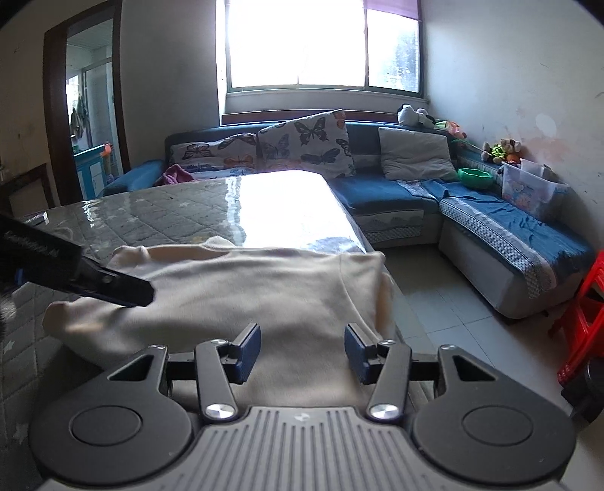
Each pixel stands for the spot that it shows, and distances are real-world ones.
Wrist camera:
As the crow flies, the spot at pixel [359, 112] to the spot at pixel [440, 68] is 1.03m.
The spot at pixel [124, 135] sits 1.63m from the camera.
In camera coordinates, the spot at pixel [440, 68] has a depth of 1.99m.
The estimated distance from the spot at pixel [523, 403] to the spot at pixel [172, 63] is 2.23m.
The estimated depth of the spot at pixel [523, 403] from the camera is 0.05m.
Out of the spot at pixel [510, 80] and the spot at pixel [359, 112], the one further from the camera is the spot at pixel [359, 112].
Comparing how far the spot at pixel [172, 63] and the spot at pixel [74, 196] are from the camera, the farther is the spot at pixel [74, 196].
